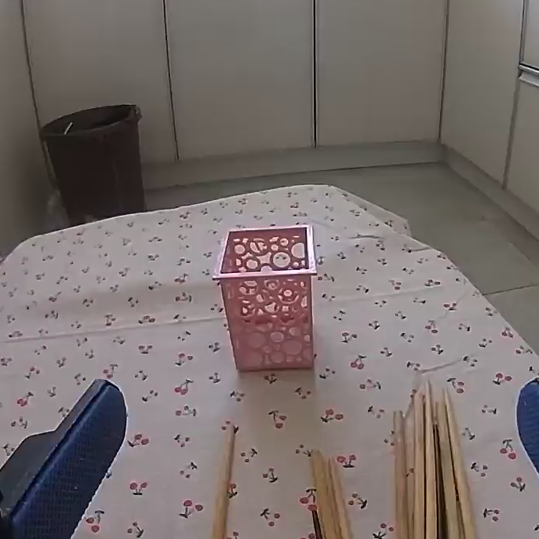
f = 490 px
Prompt: need width of the pink perforated holder
Give it in mm. Digits only.
Response: 69

Prompt: What distance is the cherry-print tablecloth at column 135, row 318 from the camera at, in mm? Digits only.
Response: 466

Prompt: In the real world, how long is the pink perforated holder, in mm? Digits only.
Response: 124

Prompt: Looking at this photo, is the dark waste bin or the pink perforated holder farther from where the picture was taken?
Response: dark waste bin

